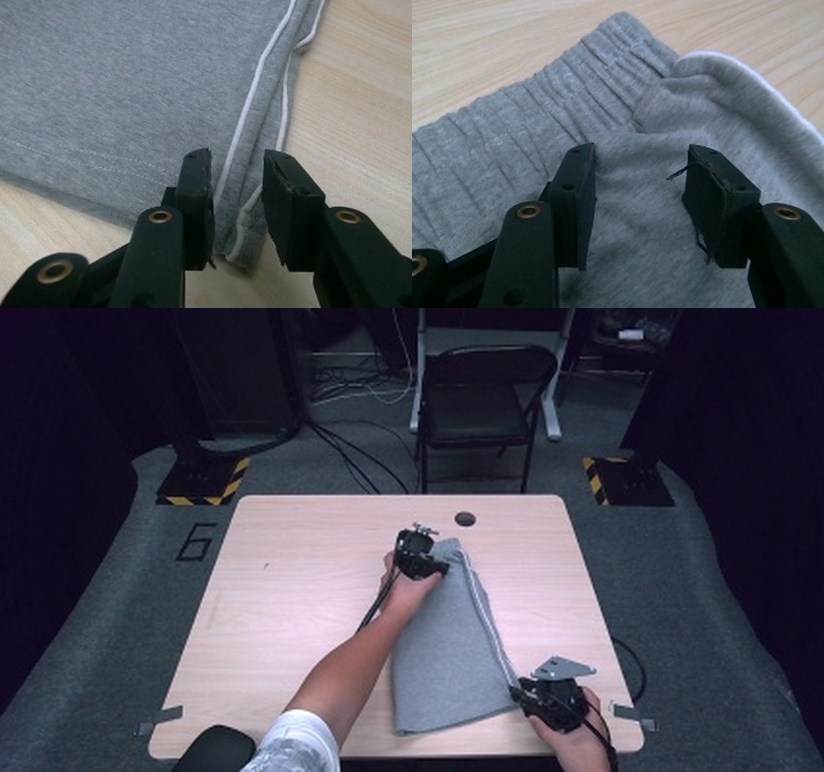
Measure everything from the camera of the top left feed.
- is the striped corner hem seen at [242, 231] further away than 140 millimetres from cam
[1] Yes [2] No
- 2
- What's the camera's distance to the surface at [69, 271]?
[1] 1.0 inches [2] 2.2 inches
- 2
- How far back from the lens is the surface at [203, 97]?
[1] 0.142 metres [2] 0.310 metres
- 1
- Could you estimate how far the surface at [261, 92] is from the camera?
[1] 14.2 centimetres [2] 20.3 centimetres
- 1
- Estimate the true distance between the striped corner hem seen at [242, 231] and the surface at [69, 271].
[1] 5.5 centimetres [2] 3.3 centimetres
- 1
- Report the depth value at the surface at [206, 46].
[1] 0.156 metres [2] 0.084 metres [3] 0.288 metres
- 1
